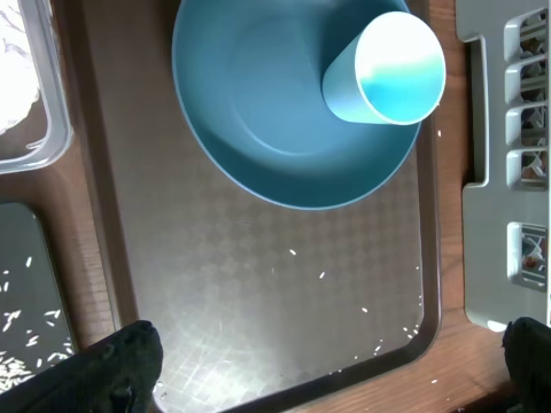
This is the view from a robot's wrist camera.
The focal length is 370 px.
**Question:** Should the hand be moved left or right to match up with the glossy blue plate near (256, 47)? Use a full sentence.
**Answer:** To reach the glossy blue plate near (256, 47), the hand has to go left.

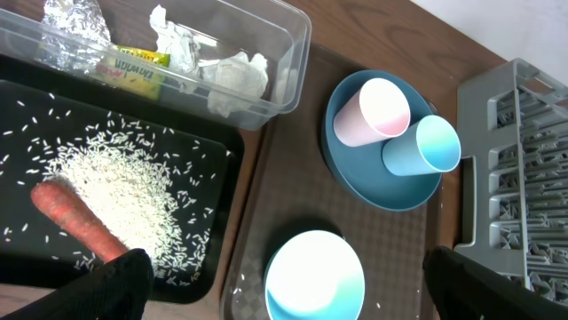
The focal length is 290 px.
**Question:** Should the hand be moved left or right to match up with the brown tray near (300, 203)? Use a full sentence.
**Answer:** To reach the brown tray near (300, 203), the hand has to go right.

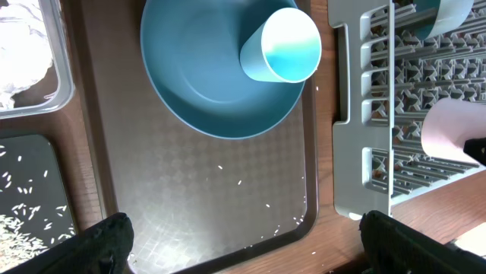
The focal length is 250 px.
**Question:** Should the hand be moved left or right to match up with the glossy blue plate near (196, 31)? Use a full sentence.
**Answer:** To reach the glossy blue plate near (196, 31), the hand has to go left.

